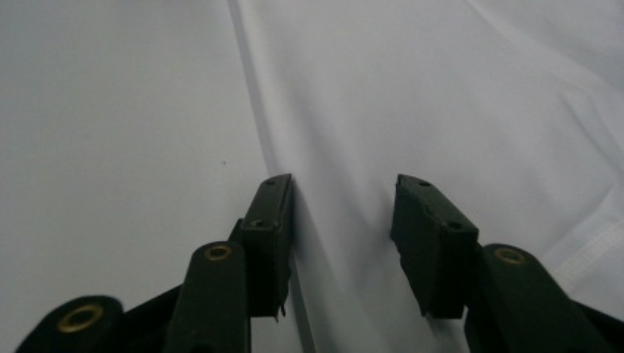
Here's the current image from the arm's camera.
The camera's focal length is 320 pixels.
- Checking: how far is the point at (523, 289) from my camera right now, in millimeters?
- Roughly 53 mm from the viewpoint.
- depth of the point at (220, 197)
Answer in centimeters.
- Roughly 9.8 cm.
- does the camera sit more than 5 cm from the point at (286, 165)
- yep
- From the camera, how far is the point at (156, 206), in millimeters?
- I'd estimate 96 mm.
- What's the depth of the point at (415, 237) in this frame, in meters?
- Somewhere near 0.075 m.
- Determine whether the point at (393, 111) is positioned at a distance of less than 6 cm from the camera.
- nope
